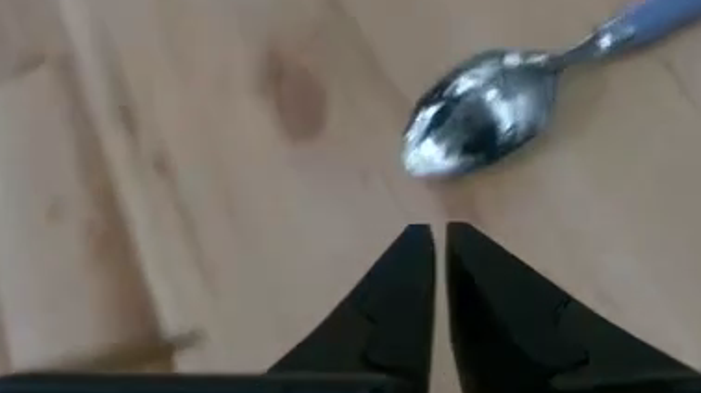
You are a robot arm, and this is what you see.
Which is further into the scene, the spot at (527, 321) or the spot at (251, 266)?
That would be the spot at (251, 266).
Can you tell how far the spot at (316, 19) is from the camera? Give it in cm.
I'd estimate 20.8 centimetres.
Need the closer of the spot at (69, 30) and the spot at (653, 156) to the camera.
It's the spot at (653, 156).
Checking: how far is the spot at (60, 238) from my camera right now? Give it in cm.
That's 19.5 centimetres.
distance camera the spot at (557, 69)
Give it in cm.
Somewhere near 18.3 centimetres.
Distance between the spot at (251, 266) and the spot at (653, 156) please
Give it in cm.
That's roughly 12.5 centimetres.
